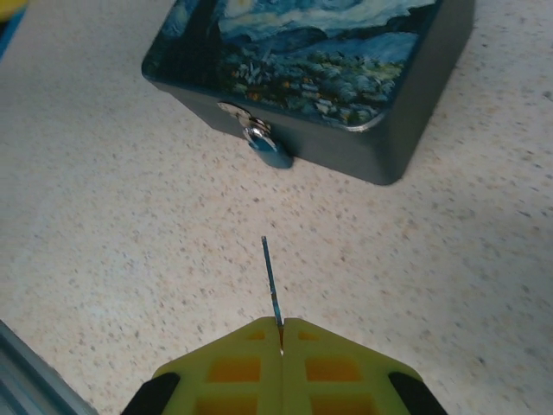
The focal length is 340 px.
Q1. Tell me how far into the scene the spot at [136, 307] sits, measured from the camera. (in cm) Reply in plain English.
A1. Looking through the camera, the spot at [136, 307] is about 26.4 centimetres away.

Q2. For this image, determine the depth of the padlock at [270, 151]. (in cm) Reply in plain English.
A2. Seen from the camera, the padlock at [270, 151] lies at a depth of 21.9 centimetres.

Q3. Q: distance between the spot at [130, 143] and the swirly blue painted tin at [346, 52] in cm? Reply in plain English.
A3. From the spot at [130, 143] to the swirly blue painted tin at [346, 52] it is 24.6 centimetres.

